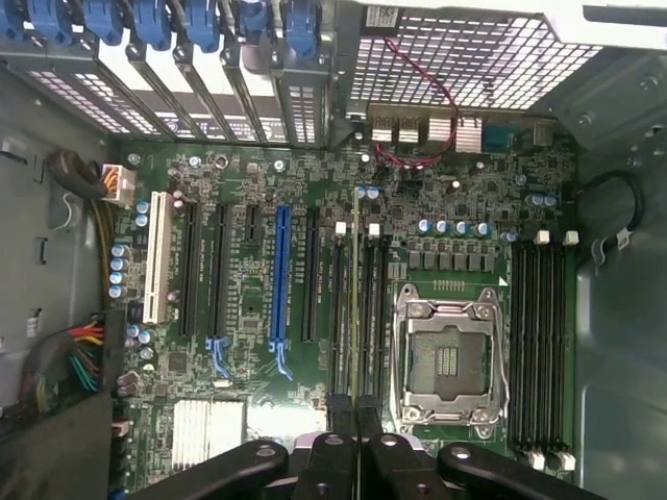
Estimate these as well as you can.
(1) How far is the spot at column 572, row 259 from where the picture was taken?
Solution: 29.0cm
(2) Give an estimate of the distance between the spot at column 332, row 330 and the spot at column 143, row 396.
Solution: 13.6cm
(3) Which of the spot at column 34, row 295 and the spot at column 78, row 67 is at the front, depth-wise?
Solution: the spot at column 78, row 67
(4) Estimate how far from the lens the spot at column 50, row 217 is.
Solution: 22.7cm
(5) Tell me the distance from the viewpoint to the spot at column 208, row 165.
Solution: 28.7cm
(6) Does the spot at column 332, row 330 fall at a range of less than 40cm from the camera? (yes/no)
Solution: yes
